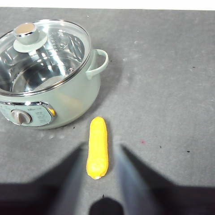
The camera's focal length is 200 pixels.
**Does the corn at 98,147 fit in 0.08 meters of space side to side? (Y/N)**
Y.

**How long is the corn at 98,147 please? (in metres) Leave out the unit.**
0.131

